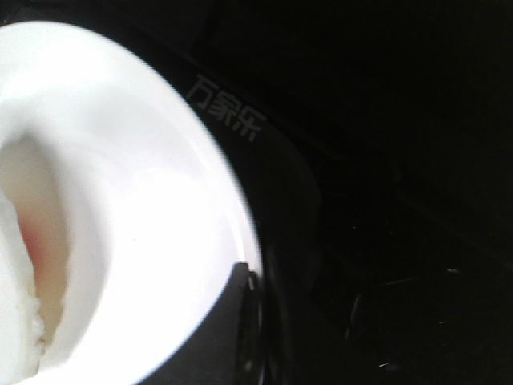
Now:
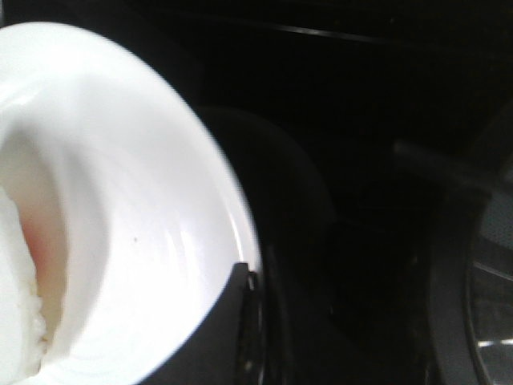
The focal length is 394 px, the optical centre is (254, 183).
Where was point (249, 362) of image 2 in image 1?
on the gripper
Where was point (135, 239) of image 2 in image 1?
moved
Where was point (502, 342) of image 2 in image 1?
out of view
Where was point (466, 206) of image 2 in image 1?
out of view
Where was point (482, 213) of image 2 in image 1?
out of view
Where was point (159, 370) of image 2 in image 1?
on the gripper
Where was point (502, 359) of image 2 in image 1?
out of view
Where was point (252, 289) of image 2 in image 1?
on the gripper
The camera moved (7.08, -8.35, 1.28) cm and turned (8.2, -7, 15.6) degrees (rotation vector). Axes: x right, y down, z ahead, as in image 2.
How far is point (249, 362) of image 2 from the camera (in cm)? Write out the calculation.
Same point in image 1: it moves with the camera, so can't triangulate
Estimated depth: about 7.7 cm
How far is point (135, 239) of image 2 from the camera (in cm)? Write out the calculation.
Same point in image 1: it moved, so can't triangulate
Estimated depth: about 15.1 cm
